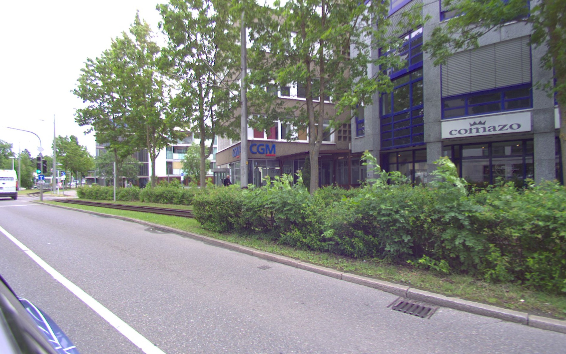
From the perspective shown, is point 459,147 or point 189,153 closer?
point 459,147

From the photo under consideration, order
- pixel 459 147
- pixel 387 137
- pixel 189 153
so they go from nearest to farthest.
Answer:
pixel 459 147 < pixel 387 137 < pixel 189 153

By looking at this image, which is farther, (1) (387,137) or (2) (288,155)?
(2) (288,155)

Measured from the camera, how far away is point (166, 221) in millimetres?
11092

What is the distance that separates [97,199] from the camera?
26.9 meters

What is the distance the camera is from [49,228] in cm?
1056

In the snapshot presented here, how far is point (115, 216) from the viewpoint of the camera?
13.8 meters

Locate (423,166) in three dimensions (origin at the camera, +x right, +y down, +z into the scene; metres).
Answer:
(10.05, -0.63, 20.44)

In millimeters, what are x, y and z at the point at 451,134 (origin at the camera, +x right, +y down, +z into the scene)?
(7423, -1711, 12606)

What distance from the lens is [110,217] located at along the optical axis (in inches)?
530

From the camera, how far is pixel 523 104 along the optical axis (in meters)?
11.4

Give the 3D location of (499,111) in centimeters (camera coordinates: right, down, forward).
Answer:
(891, -253, 1186)

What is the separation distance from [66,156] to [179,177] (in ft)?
78.2

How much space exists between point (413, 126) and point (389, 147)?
1.94 meters

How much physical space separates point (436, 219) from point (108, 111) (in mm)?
28543

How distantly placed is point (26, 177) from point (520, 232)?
76291 millimetres

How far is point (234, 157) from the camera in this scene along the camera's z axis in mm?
24487

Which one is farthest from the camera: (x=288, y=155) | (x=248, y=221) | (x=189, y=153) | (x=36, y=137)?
(x=189, y=153)

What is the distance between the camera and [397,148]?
15796 millimetres

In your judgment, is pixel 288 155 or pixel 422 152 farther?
pixel 288 155

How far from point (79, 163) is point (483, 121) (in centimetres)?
6922

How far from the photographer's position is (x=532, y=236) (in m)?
3.67

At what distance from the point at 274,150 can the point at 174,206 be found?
8289 millimetres
